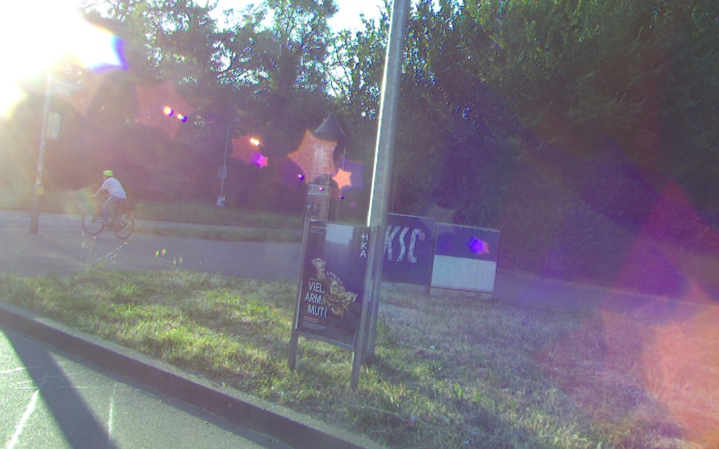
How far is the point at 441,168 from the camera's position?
17449 millimetres

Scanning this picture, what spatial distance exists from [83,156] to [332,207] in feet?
84.1

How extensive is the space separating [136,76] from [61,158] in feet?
26.8

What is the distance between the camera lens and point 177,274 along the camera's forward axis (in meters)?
8.62

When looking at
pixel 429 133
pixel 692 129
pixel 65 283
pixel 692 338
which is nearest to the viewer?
pixel 65 283

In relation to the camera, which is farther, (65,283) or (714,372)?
(65,283)

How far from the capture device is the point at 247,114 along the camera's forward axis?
5163cm

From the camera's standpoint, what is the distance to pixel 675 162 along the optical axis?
43.3 ft

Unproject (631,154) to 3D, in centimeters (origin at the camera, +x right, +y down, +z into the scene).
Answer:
(719, -177, 1398)

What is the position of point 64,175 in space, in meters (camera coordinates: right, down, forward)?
(-24.20, -3.84, 45.69)

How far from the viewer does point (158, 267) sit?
9849 millimetres

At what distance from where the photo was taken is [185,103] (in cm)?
4604

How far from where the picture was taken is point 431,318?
676 centimetres

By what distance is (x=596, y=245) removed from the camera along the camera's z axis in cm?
1437

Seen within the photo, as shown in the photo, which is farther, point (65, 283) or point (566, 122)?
point (566, 122)

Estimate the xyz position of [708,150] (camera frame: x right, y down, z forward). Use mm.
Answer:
(8218, -1674, 12402)

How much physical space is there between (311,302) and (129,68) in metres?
40.3

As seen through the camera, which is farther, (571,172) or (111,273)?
(571,172)

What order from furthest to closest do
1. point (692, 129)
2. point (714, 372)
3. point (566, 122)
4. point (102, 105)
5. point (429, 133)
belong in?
point (102, 105)
point (429, 133)
point (566, 122)
point (692, 129)
point (714, 372)

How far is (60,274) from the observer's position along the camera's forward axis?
7.92 metres

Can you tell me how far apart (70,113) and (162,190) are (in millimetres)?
9263

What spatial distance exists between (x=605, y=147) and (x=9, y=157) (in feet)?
136

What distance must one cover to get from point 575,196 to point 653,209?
1.97 metres
